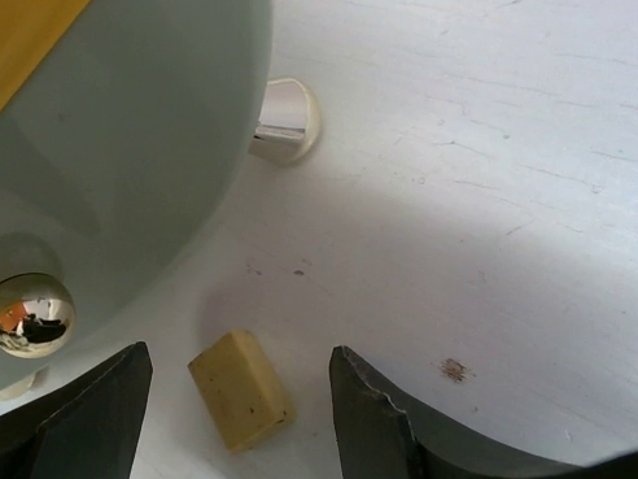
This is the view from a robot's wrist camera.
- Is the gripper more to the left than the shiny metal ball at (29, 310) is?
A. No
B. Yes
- A
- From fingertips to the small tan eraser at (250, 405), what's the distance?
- 0.015 m
